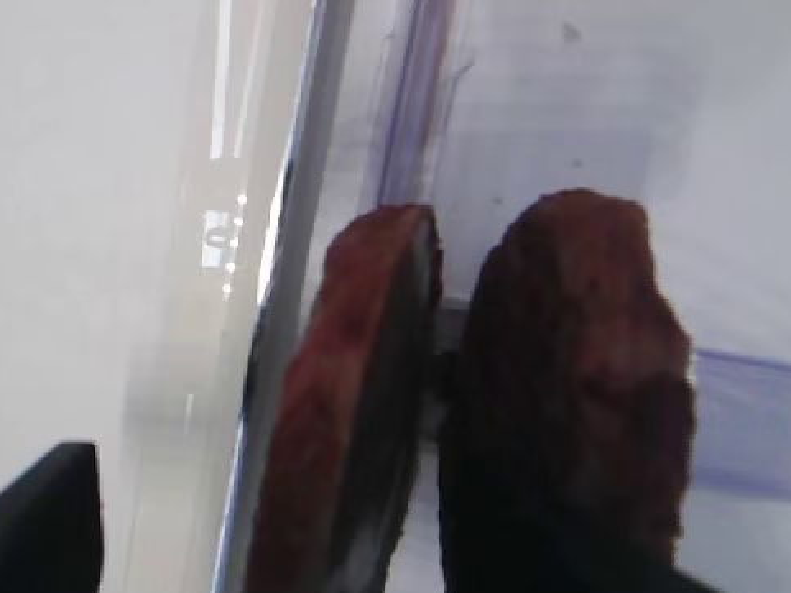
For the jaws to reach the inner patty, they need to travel 0.8 cm to the right, 1.1 cm up and 0.6 cm back.
